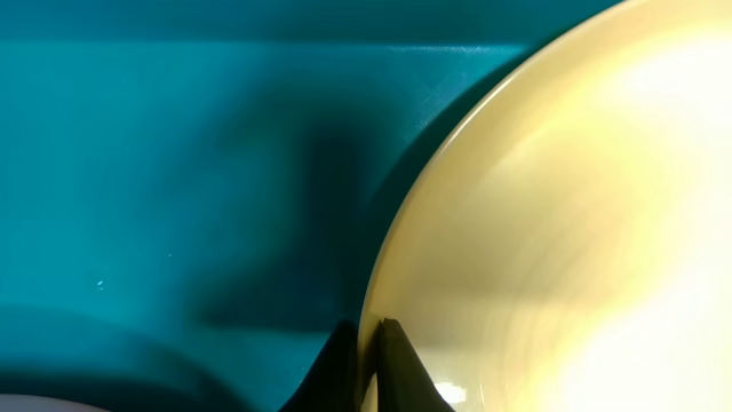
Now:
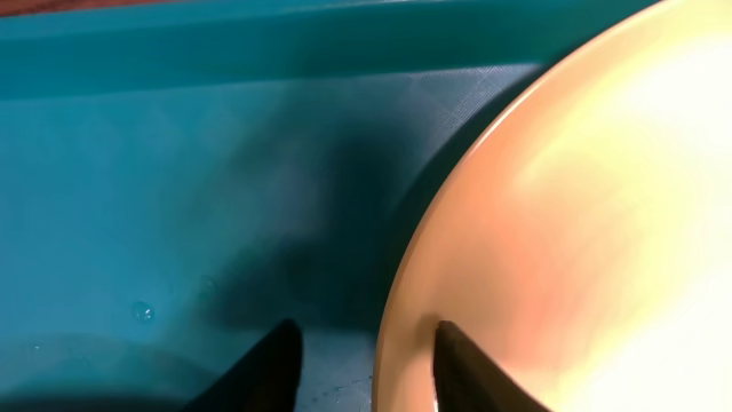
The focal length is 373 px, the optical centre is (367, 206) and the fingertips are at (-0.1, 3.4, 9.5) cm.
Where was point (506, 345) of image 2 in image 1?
[479, 332]
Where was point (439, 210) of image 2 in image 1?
[418, 196]
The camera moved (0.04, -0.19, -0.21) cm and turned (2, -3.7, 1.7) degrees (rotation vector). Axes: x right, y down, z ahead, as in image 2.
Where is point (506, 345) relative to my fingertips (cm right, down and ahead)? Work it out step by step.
Match in image 1: (479, 332)
Lens distortion: small
Without the rotation = (479, 332) rotated by (-2, 3.7, -1.7) degrees = (511, 346)
Disparity in x = 511 - 506 = 5 px, too small to triangulate
Estimated depth ≈ 9.8 cm
Right of the camera = (x - centre x) × depth / focal length = (506 - 367) × 9.8 / 373 = 3.7 cm
Down from the camera = (y - centre y) × depth / focal length = (345 - 206) × 9.8 / 373 = 3.7 cm
Offset = (right, down, depth) - fingertips = (3.7, 3.7, 9.8) - (-0.1, 3.4, 9.5) = (3.8, 0.3, 0.3) cm
Would closing now pinch that exact spot? maybe
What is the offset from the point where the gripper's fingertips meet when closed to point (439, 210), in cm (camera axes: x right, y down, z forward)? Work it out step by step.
Match in image 1: (418, 196)
Lens distortion: small
Without the rotation = (418, 196) rotated by (-2, 3.7, -1.7) degrees = (443, 207)
Disparity in x = 443 - 439 = 4 px, too small to triangulate
Estimated depth ≈ 9.2 cm
Right of the camera = (x - centre x) × depth / focal length = (439 - 367) × 9.2 / 373 = 1.8 cm
Down from the camera = (y - centre y) × depth / focal length = (210 - 206) × 9.2 / 373 = 0.1 cm
Offset = (right, down, depth) - fingertips = (1.8, 0.1, 9.2) - (-0.1, 3.4, 9.5) = (1.9, -3.3, -0.3) cm
Would closing now pinch that exact spot? no
